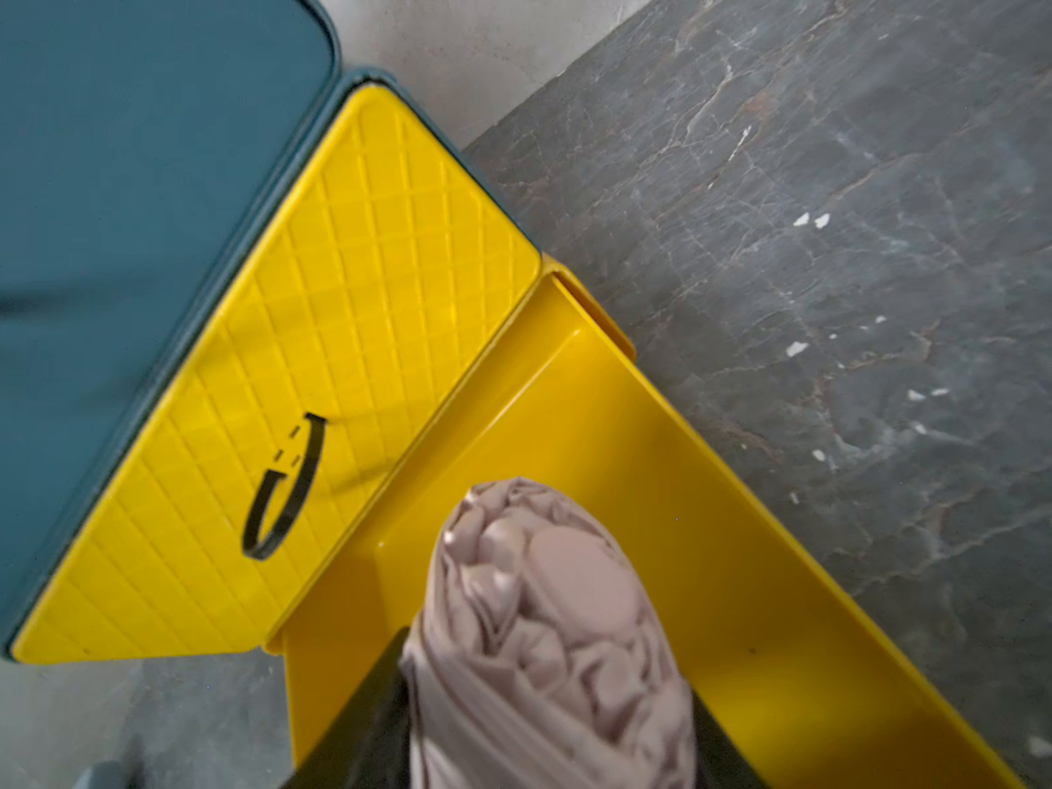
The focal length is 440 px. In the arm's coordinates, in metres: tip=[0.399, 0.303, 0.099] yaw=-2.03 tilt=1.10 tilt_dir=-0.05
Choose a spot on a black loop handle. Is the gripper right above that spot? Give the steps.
Black loop handle: at (284, 485)
Spot straight below the gripper: (678, 651)
Offset right in the picture ~ -0.081 m
Offset up in the picture ~ 0.042 m
Picture right, in the arm's axes = (cos(yaw), sin(yaw)) = (cos(-2.03), sin(-2.03)) = (-0.443, -0.896)
Picture up, in the arm's axes = (-sin(yaw), cos(yaw)) = (0.896, -0.443)
Move = offset right * picture right + offset up * picture up = -0.081 * (-0.443, -0.896) + 0.042 * (0.896, -0.443) = (0.074, 0.054) m
New position = tip + move = (0.399, 0.303) + (0.074, 0.054) = (0.473, 0.357) m
Distance to move = sqrt(0.074**2 + 0.054**2) = 0.092 m
Lined up (within 0.02 m)? 0.092 >= 0.02, so no
